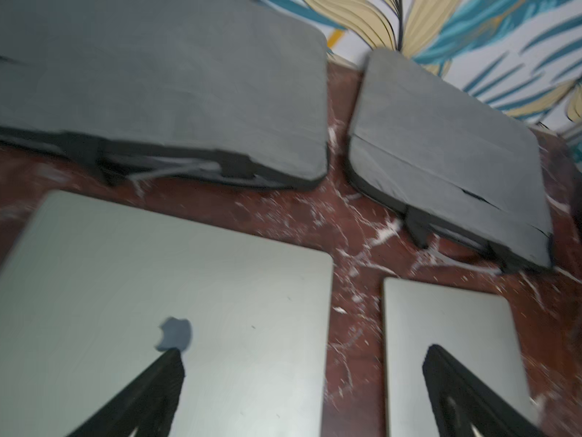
Prompt: What's the left-right, up-down, front-back correction to get the jaws on the grey fabric near (433, 146), in centimeters? Roughly is fine. Digits only. Count right and down and forward as positive.
Response: [22, 0, 35]

Prompt: How far ahead along the tool axis is the laptop near (106, 269) from the TCP, in centimeters? Roughly is fine. Digits only.
Response: 13

Prompt: For alignment with the laptop near (106, 269), is a left correction of the hand required?
Response: yes

